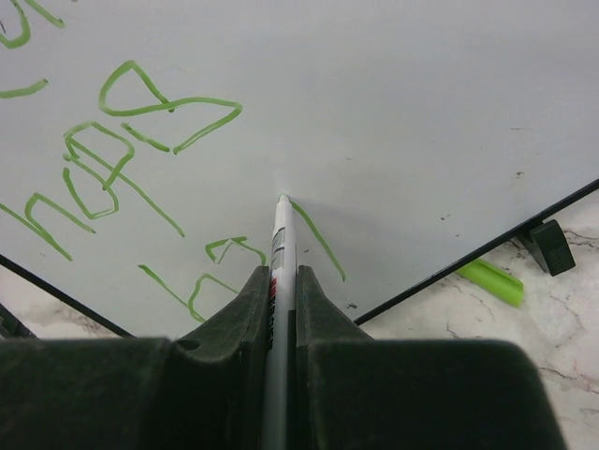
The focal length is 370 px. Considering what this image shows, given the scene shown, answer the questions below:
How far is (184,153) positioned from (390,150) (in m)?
0.095

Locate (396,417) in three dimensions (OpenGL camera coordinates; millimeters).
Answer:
(8, -16, -30)

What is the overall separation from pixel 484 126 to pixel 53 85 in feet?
0.615

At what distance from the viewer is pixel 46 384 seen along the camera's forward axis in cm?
3.2

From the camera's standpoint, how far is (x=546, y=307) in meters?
0.209

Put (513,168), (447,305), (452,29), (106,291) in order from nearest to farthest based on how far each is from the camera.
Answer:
1. (452,29)
2. (513,168)
3. (106,291)
4. (447,305)

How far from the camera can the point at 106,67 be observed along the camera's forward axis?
14.5 centimetres

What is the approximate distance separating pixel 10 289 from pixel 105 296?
0.346 m

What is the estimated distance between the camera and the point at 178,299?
21.2cm

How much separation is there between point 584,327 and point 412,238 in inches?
4.20

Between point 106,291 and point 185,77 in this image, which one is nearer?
point 185,77

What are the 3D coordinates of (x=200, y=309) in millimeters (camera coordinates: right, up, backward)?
(-60, -49, -218)

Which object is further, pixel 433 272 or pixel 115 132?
pixel 433 272

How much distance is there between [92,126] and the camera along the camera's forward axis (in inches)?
6.14

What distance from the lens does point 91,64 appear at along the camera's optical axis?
14.4 cm

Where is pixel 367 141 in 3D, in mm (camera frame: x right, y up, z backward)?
(30, 40, -170)

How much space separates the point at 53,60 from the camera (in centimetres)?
14.2

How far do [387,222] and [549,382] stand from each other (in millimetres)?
129

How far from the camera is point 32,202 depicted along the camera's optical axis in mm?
172

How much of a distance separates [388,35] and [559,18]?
7.2 cm

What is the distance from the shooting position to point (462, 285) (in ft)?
0.752

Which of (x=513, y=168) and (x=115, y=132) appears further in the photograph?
(x=513, y=168)

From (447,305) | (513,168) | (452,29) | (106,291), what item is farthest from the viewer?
(447,305)
